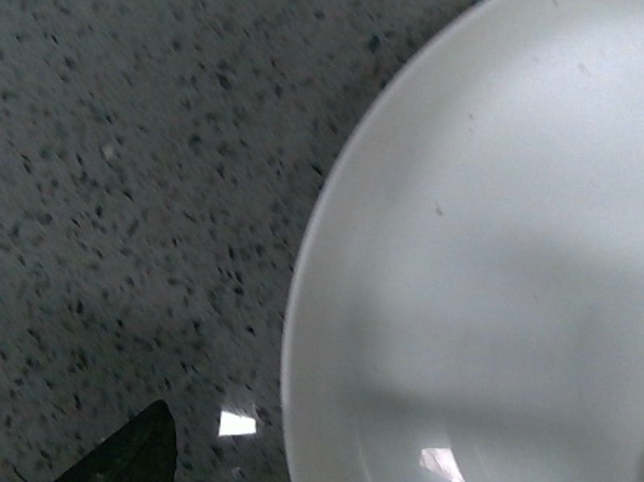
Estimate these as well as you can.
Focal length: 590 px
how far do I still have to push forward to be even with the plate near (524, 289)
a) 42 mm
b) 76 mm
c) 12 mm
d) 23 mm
a)
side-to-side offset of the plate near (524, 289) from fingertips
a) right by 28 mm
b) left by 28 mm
a)
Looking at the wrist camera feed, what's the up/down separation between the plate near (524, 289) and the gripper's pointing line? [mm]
Up by 3 mm
